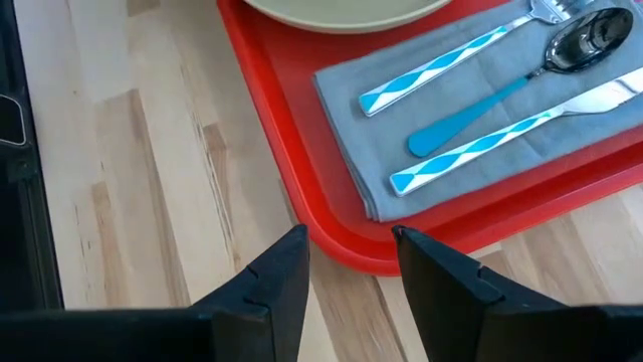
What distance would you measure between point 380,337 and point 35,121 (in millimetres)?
330

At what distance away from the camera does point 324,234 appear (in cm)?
21.0

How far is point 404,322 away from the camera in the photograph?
0.219 metres

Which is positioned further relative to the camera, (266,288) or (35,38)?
(35,38)

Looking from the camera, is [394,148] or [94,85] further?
[94,85]

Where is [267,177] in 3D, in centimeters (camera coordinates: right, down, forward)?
(-4.4, -0.4, 24.8)

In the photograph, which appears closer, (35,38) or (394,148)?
(394,148)

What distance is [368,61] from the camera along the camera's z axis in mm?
244

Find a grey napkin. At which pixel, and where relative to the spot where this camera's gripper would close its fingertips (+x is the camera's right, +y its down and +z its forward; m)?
(346, 120), offset (0.004, -0.064, 0.128)

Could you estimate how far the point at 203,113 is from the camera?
0.863 ft

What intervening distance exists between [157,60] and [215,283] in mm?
192

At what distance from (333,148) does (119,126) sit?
0.179 metres

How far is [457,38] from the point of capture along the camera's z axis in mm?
242

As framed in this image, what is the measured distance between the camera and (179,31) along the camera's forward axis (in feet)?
0.920

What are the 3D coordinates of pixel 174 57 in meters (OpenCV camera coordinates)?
(-0.129, -0.106, 0.276)

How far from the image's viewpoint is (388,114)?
23.7 centimetres

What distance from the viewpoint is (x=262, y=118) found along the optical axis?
22.6 cm
